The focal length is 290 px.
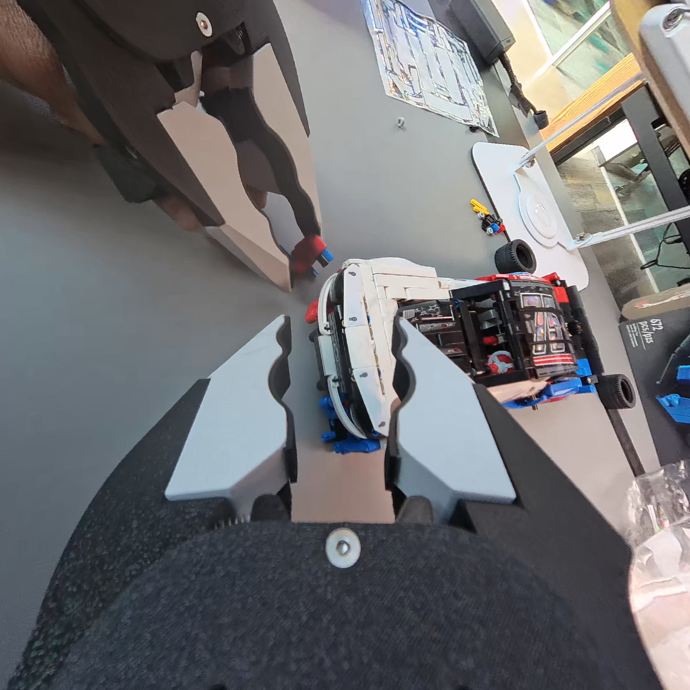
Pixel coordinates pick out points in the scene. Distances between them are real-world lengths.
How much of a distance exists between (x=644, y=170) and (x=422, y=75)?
13.658 feet

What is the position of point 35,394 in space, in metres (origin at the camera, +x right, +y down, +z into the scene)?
(-0.138, 0.022, 0.129)

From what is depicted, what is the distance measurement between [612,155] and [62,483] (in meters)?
4.178

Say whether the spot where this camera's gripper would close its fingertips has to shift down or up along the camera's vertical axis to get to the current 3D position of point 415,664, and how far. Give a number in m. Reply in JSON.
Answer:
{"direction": "down", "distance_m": 0.057}

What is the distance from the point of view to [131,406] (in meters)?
0.144

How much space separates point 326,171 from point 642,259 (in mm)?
3924

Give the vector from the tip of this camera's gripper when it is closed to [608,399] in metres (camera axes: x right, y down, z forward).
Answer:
(0.325, 0.081, 0.204)

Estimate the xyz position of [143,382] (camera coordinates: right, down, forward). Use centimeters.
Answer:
(-10.3, 1.9, 14.8)

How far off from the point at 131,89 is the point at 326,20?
0.312 metres

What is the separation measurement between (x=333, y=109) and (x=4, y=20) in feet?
0.741

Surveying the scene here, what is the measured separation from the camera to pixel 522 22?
8.991 feet

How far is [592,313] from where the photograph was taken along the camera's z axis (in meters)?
0.413

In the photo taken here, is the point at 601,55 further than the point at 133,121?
Yes

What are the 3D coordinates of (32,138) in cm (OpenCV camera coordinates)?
(-16.3, -10.7, 15.1)

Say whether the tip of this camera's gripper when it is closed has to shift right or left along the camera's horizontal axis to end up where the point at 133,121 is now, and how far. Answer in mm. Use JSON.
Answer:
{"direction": "left", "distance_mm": 69}

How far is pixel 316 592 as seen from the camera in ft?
0.146

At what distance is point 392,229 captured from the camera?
261 millimetres

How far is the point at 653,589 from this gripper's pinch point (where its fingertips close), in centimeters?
37.2

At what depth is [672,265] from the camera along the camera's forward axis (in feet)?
8.815

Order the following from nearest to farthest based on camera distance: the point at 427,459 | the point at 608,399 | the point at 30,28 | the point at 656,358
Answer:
the point at 427,459 < the point at 30,28 < the point at 608,399 < the point at 656,358

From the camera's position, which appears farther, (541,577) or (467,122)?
(467,122)

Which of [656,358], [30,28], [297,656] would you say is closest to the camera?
[297,656]

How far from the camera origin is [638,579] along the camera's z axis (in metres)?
0.271

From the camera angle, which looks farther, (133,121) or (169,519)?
(133,121)

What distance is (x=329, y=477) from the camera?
0.182 m

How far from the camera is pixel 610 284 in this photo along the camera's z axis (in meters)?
2.296

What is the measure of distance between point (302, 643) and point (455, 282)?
0.210 metres
